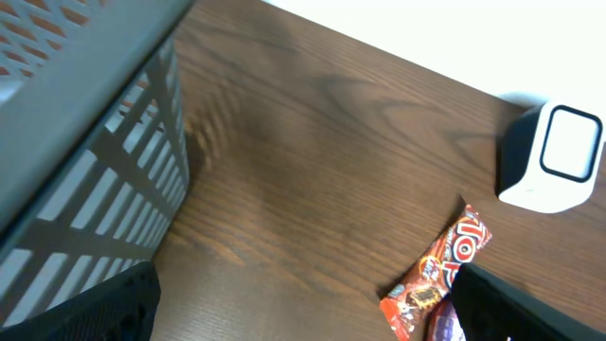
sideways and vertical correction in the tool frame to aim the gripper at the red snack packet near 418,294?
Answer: right by 12.0 centimetres, down by 18.8 centimetres
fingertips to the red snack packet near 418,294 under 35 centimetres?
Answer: yes
